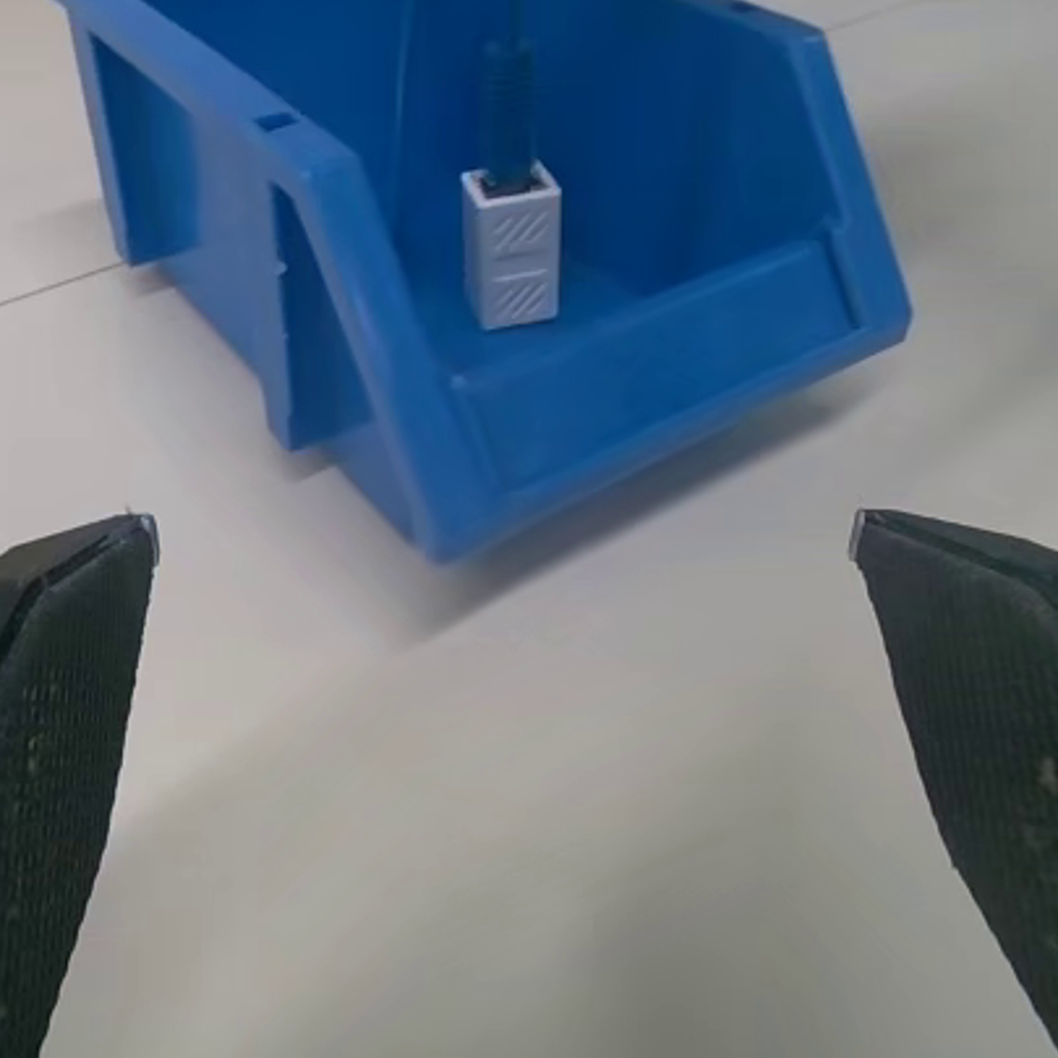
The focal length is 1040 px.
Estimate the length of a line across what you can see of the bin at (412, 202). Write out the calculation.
Real size ≈ 17.0 cm
Endpoints: (174, 280), (835, 66)
Apparent size = √((835 − 174)² + (280 − 66)²) = 695 px
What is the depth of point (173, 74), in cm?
20.9
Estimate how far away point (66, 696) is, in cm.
7.8
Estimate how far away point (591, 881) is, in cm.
16.3
